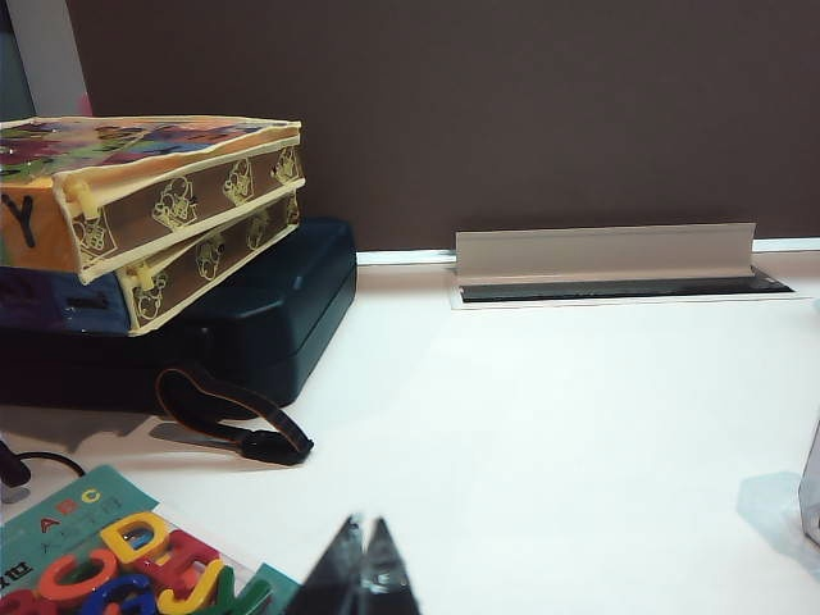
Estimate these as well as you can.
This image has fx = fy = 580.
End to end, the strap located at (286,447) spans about 12 cm.
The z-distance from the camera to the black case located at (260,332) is 43 cm.
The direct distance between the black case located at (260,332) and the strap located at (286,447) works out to 9 cm.
